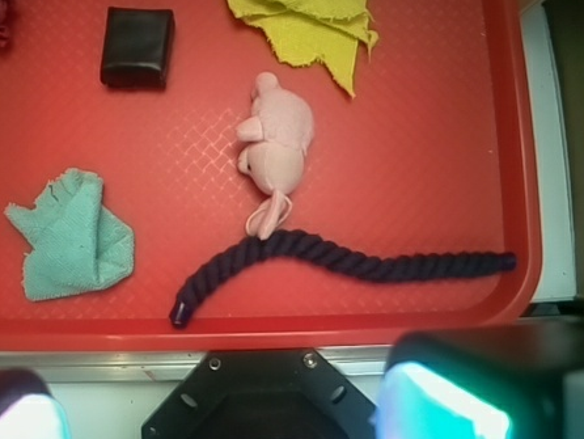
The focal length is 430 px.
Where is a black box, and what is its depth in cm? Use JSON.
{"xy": [139, 49], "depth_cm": 25.9}
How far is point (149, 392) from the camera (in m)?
0.272
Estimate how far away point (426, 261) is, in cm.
27.5
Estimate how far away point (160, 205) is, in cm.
27.9
